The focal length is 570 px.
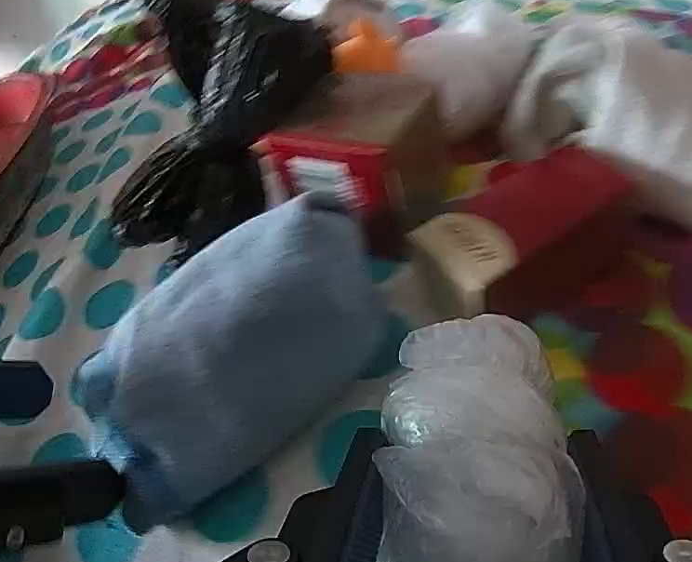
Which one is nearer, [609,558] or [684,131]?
[609,558]

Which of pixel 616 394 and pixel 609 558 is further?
pixel 616 394

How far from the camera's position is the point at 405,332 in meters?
0.167

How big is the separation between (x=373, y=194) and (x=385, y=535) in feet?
0.343

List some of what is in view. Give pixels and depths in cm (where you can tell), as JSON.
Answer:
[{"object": "light blue cloth", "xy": [235, 348], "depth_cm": 13.9}, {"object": "crumpled clear plastic bag", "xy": [477, 506]}]

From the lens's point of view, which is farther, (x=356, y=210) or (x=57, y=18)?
(x=57, y=18)

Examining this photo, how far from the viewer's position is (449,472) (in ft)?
0.308

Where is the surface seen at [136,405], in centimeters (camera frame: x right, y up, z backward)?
(-5.5, -3.1, -13.9)

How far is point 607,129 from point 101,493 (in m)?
0.176

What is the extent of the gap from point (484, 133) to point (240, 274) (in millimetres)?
131

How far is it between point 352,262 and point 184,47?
0.108 metres

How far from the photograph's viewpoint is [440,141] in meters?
0.181

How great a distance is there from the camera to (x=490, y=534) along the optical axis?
8.6 cm

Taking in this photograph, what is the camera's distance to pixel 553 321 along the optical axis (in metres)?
0.155

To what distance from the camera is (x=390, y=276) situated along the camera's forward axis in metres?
0.183

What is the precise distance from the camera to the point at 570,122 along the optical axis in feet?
0.548

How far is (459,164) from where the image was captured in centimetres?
21.4

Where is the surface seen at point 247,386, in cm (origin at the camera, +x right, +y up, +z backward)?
(-2.5, -2.6, -14.0)
